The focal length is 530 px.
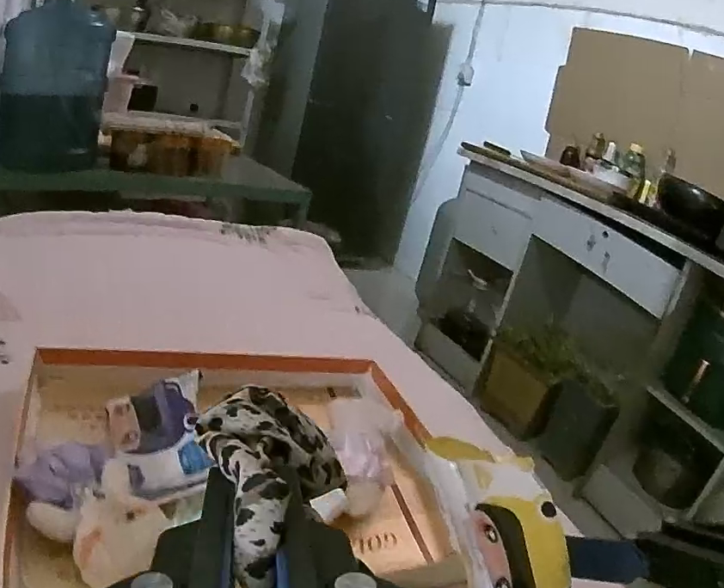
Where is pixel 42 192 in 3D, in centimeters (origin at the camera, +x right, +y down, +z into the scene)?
(-72.0, -25.2, 104.1)

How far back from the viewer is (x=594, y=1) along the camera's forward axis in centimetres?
178.4

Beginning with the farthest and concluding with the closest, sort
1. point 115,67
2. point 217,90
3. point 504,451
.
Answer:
point 217,90
point 115,67
point 504,451

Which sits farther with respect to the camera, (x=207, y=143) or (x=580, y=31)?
(x=580, y=31)

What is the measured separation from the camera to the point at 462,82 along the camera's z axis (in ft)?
7.872

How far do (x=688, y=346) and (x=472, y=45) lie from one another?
1755 mm

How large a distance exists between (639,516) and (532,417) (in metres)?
0.437

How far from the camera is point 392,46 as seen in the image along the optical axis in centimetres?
228.5

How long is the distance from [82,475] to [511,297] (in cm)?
145.4

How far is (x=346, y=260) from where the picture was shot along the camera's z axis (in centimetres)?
265.4

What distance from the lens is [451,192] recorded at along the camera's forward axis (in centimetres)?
251.3

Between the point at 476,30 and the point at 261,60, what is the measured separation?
1.038m

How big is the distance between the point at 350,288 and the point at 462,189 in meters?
1.113

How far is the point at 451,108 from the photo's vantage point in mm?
2474

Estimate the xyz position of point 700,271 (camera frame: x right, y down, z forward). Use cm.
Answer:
(84.1, -7.6, 110.5)

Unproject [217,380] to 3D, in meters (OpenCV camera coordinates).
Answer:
(-0.119, 0.072, 0.422)

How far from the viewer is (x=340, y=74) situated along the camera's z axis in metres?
2.222

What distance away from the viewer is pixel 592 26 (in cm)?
180.9

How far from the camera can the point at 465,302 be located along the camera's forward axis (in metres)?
1.850

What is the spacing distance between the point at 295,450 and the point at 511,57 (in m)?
2.425

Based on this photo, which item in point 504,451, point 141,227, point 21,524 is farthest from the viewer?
point 141,227

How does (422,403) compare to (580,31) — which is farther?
(580,31)

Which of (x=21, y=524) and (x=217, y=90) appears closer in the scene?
(x=21, y=524)
